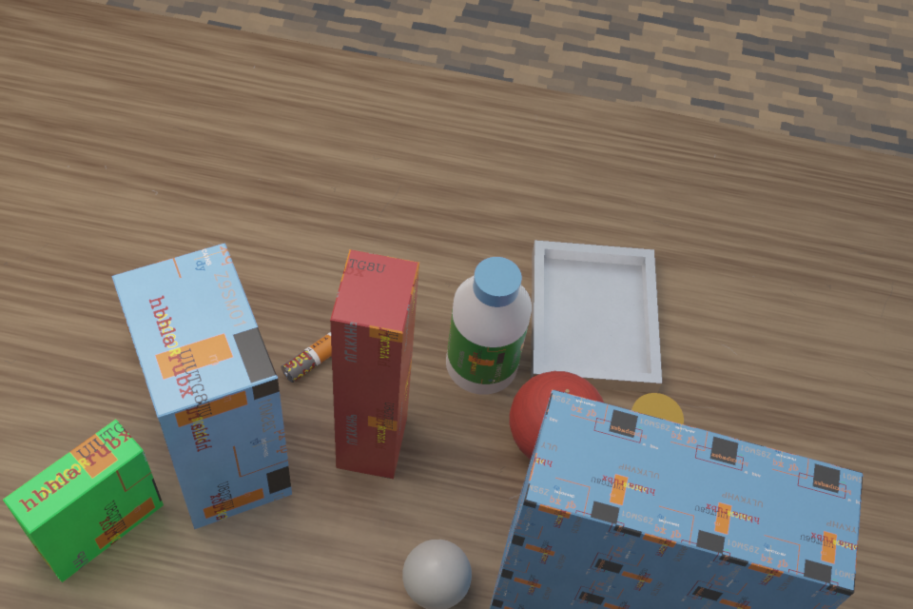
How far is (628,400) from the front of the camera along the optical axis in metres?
0.804

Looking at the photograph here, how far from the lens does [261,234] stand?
2.812 feet

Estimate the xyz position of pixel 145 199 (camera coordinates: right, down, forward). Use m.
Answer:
(-0.238, -0.080, 0.867)

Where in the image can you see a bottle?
(488, 327)

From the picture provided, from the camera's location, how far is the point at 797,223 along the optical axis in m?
0.901

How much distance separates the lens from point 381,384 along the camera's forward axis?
0.650 metres

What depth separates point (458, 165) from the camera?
907 millimetres

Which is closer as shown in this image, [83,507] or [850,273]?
[83,507]

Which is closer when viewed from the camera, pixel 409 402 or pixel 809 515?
pixel 809 515

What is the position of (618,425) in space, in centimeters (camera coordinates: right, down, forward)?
(8.2, 6.1, 57.2)

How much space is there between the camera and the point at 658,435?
1.871 ft

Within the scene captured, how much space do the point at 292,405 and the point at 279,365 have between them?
0.109 feet

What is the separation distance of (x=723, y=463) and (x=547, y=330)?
0.277 m

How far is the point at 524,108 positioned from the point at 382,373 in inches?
14.94

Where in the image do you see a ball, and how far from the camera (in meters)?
(437, 574), 0.682 meters

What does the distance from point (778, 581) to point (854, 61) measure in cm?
176.6

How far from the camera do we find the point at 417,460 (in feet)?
2.516

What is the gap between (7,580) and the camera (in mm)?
703

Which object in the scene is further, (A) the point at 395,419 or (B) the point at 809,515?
(A) the point at 395,419
